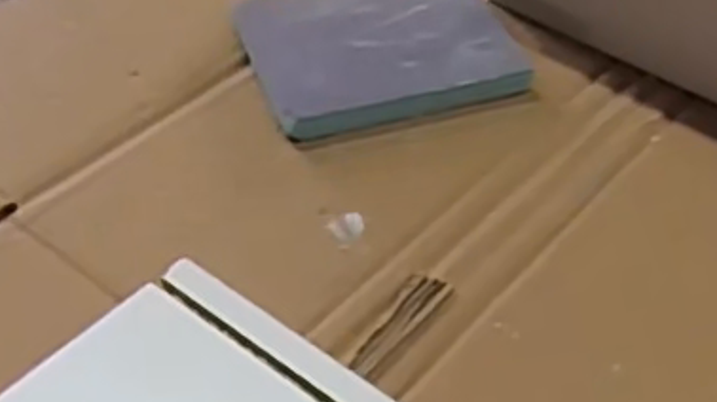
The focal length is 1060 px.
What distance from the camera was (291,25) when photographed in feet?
1.690

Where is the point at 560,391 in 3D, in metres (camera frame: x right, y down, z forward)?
(0.071, 0.067, 0.373)

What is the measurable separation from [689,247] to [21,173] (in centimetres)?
28.1

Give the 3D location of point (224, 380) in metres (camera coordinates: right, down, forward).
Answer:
(-0.044, 0.060, 0.358)

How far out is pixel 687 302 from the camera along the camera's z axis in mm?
404

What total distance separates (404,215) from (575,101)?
11.4 cm

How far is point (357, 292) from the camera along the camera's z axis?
0.408 meters

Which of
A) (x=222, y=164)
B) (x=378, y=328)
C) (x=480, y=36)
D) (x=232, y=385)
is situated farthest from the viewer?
(x=480, y=36)

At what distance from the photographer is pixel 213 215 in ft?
1.441

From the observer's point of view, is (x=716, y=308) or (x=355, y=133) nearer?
(x=716, y=308)

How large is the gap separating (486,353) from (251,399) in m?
0.089

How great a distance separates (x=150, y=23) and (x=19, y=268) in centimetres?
16.6

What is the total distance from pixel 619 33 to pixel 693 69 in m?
0.041

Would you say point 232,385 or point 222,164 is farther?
point 222,164

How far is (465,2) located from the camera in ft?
1.737

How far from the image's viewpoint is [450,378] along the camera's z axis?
377 millimetres

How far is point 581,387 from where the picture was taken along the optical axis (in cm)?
37.5

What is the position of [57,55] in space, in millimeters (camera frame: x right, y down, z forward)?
(-145, -70, 518)

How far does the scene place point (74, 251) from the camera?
16.71 inches

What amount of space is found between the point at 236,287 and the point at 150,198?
0.066 m

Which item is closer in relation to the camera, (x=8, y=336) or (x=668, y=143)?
(x=8, y=336)

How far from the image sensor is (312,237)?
16.95 inches

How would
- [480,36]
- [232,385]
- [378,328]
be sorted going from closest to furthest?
[232,385], [378,328], [480,36]
